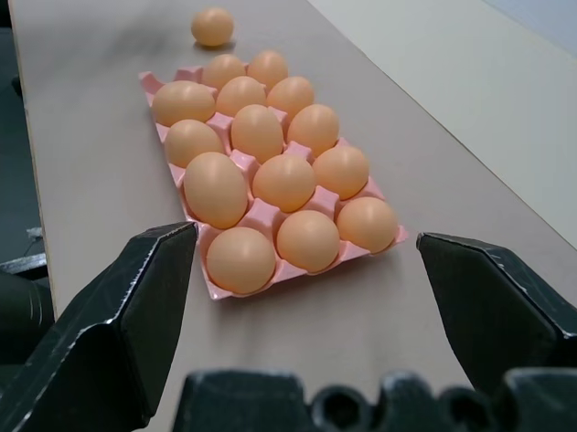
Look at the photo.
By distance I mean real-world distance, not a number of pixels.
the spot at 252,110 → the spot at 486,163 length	24cm
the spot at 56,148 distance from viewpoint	28cm
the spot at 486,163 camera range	35cm
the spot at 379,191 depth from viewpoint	27cm
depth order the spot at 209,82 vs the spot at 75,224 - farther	the spot at 209,82
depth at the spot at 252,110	27cm
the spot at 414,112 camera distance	40cm
